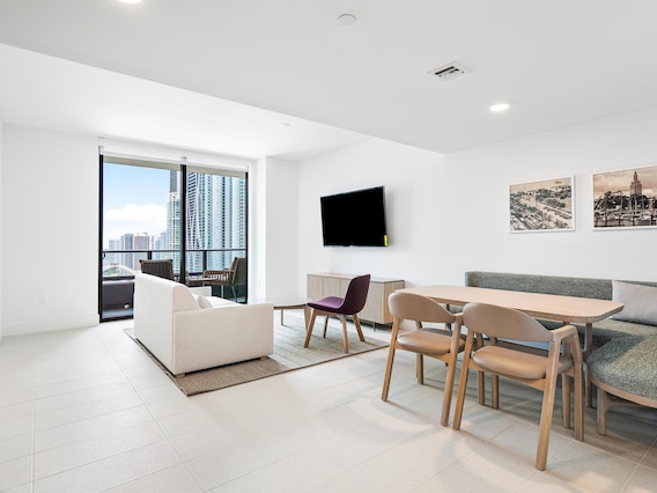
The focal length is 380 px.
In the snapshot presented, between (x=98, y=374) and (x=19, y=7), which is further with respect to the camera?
(x=98, y=374)

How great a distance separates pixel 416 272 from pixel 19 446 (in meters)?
4.26

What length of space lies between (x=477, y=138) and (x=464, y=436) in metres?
3.14

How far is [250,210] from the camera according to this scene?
735 centimetres

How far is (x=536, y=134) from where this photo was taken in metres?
3.99

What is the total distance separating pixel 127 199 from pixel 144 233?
0.59 meters

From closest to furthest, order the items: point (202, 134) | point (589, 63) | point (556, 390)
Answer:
point (589, 63)
point (556, 390)
point (202, 134)

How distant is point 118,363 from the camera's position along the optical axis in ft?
12.6

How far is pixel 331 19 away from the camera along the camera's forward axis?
79.9 inches

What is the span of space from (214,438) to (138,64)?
97.9 inches

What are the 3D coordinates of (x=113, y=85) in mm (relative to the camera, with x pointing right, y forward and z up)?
(-2116, 3815, 1597)

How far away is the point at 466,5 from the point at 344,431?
2.54 m

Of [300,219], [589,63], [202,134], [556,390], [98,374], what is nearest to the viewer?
[589,63]

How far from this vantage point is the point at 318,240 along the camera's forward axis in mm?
6858

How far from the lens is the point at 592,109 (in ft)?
10.7

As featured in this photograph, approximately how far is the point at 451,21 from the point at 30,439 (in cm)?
349

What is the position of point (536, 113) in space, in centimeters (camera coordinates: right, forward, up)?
(192, 339, 122)

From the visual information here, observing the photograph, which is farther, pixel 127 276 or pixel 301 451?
pixel 127 276

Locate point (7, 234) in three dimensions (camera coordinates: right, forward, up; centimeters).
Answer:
(-417, 509, 16)

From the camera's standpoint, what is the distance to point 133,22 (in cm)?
209

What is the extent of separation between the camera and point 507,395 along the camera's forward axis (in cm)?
291

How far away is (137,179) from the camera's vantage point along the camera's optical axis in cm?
635
